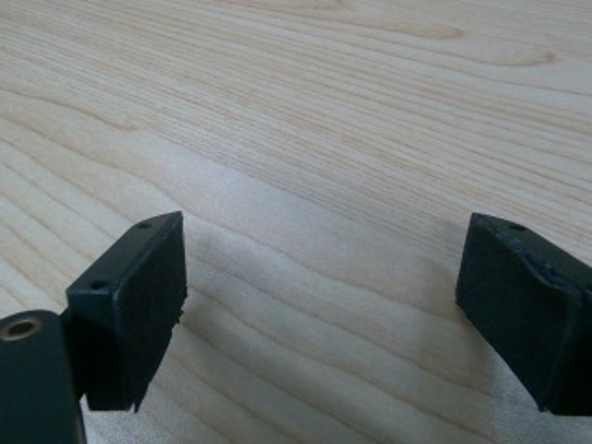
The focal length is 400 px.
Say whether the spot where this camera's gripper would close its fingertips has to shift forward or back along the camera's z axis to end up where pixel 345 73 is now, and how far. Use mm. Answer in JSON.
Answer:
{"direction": "forward", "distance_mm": 35}

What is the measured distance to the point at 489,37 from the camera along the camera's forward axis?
6.05 inches

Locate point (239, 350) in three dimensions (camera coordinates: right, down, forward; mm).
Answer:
(-14, 32, 100)

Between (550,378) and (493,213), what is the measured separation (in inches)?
2.36

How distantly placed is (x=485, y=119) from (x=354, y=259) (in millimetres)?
68

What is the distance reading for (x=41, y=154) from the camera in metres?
0.135

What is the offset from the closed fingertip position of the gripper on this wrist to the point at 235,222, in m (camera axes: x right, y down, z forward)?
(-0.023, -0.006, 0.006)

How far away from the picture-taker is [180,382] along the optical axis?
0.318ft

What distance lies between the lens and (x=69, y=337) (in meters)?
0.062

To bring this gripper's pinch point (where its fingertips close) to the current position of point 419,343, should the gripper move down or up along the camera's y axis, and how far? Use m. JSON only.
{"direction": "down", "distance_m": 0.023}

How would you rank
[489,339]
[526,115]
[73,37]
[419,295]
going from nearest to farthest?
1. [489,339]
2. [419,295]
3. [526,115]
4. [73,37]

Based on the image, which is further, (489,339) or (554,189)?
(554,189)

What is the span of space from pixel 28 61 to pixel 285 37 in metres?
0.106

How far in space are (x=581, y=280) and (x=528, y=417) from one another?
0.044 meters

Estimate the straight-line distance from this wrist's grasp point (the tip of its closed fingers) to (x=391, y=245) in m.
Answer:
0.021

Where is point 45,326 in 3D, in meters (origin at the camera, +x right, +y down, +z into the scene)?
(-0.038, 0.016, 0.059)

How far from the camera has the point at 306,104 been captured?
0.462ft

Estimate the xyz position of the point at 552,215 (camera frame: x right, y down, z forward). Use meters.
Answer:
(0.072, -0.002, 0.115)

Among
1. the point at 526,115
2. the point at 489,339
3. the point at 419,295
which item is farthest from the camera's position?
the point at 526,115

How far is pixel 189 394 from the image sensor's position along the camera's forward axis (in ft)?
0.313

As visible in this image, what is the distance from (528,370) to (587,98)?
110 millimetres

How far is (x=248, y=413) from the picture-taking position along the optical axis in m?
0.093

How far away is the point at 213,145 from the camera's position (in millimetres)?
134

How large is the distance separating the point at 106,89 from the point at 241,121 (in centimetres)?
5.6

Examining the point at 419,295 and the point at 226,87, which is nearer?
the point at 419,295

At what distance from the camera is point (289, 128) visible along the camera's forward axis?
0.444 ft

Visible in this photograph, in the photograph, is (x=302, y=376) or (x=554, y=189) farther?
(x=554, y=189)
